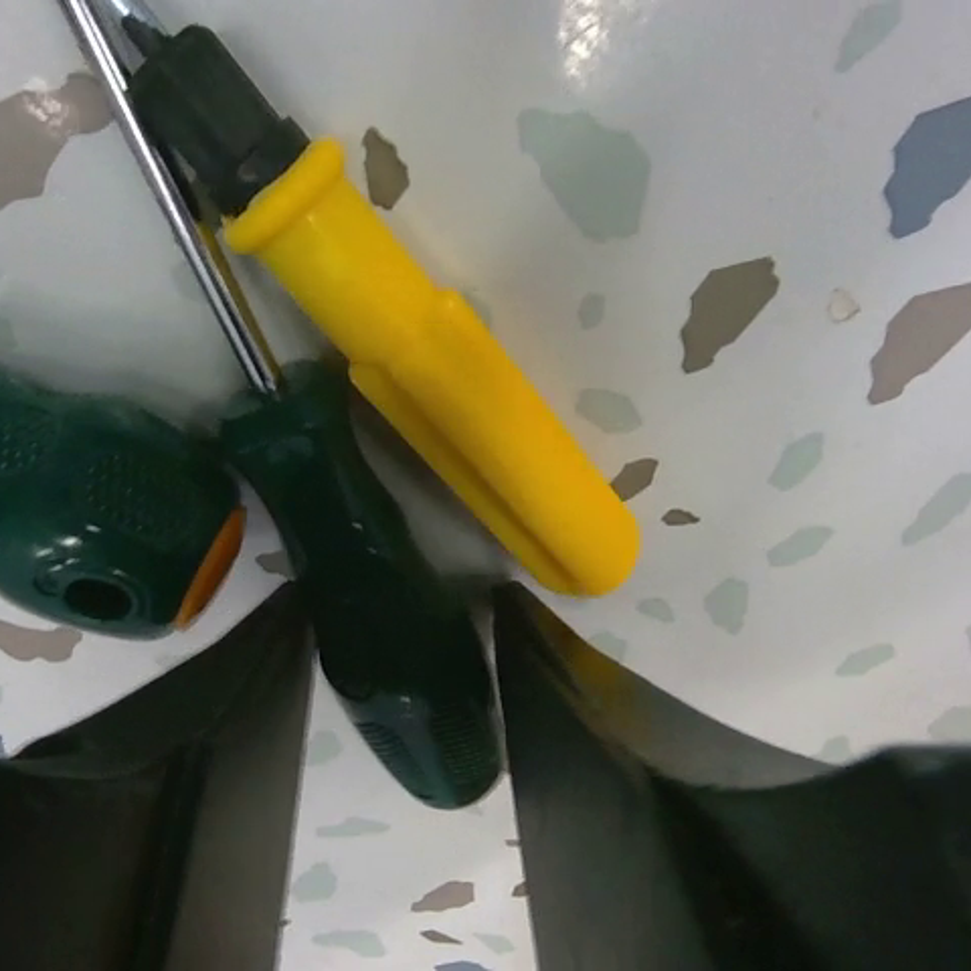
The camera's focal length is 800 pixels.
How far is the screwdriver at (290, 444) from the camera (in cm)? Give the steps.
Real size ≈ 12.4 cm
Opposite edges: (120, 129), (479, 795)
Size in the image = sqrt((479 - 120)^2 + (795 - 129)^2) = 757 px
Depth = focal length * real size / size in the image = 800 * 12.4 / 757 = 13.1 cm
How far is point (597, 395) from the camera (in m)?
0.127
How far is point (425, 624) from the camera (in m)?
0.129
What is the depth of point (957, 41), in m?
0.097
